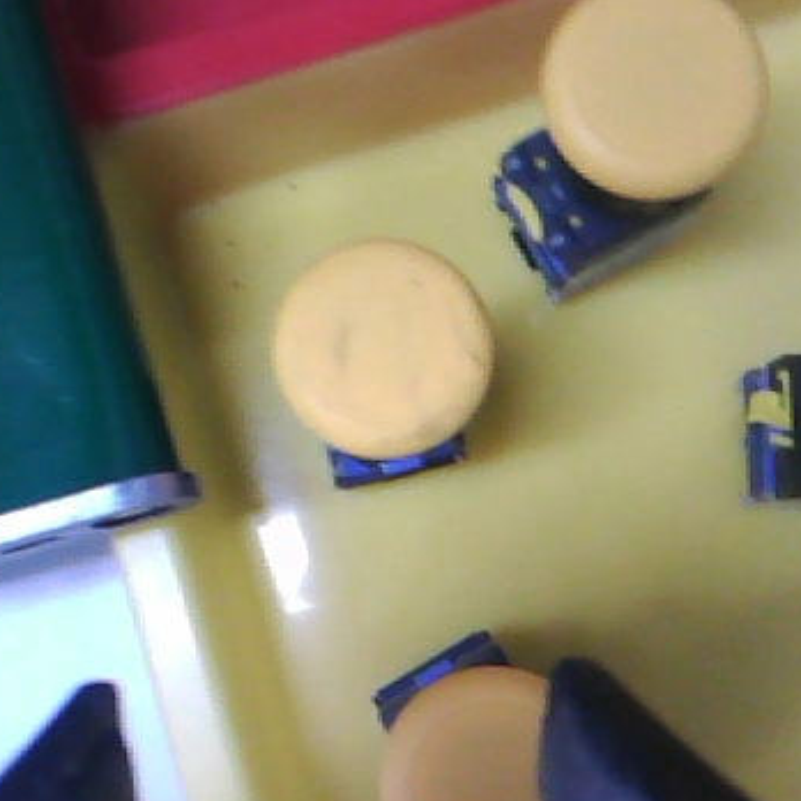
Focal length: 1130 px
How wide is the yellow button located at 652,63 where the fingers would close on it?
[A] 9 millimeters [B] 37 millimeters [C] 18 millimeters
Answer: [B]
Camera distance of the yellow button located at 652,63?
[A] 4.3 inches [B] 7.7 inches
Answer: [B]
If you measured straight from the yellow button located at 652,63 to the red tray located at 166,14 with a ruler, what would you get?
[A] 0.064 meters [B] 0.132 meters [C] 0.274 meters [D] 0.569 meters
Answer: [B]
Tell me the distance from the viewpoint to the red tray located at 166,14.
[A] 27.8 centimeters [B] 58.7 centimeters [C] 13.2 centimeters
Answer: [A]
